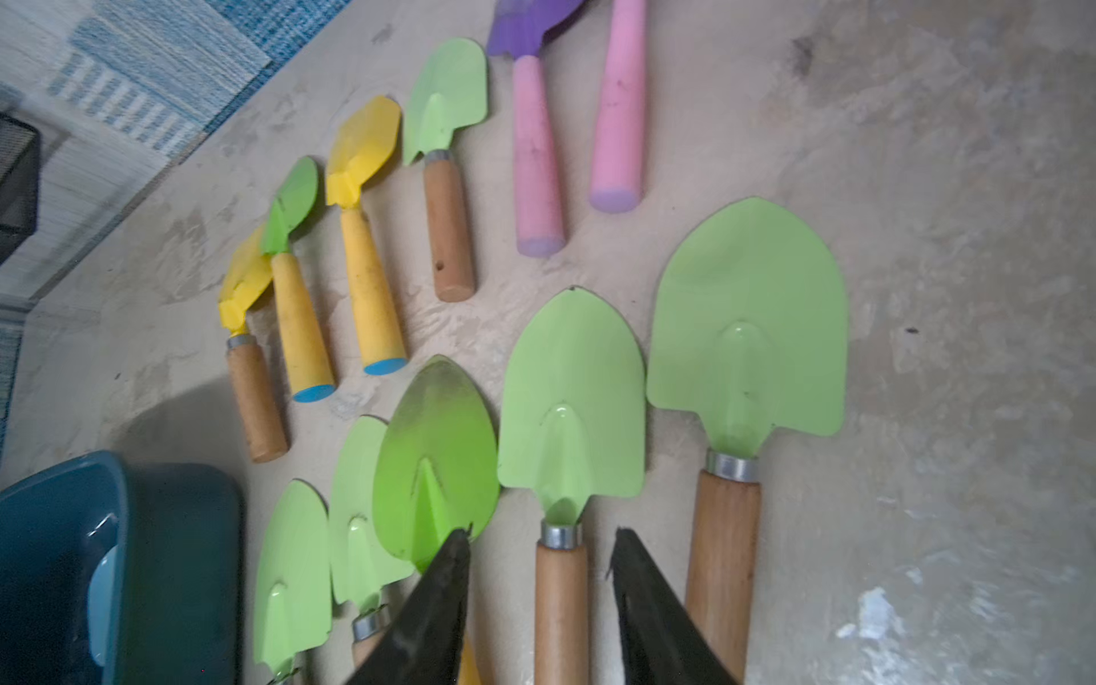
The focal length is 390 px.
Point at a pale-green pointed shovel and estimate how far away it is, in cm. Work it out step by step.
Position in the image: (572, 436)
Edges: (503, 484), (641, 488)
Size in the image = √((641 - 503)² + (488 - 484)²) = 138 px
True size ≈ 6.5 cm
Depth = focal length · true size / size in the image = 390 · 6.5 / 138 = 18.4 cm
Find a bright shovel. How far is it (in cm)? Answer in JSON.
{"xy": [447, 105], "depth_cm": 24.9}
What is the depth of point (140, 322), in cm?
41.7
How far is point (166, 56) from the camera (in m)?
0.39
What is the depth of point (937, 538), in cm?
13.3
